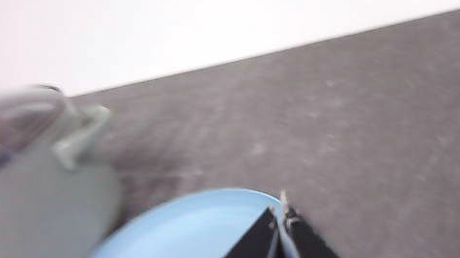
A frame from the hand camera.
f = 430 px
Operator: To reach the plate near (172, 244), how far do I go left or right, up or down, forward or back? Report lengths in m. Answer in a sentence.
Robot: Go 0.096 metres left, 0.162 metres down and 0.212 metres forward.
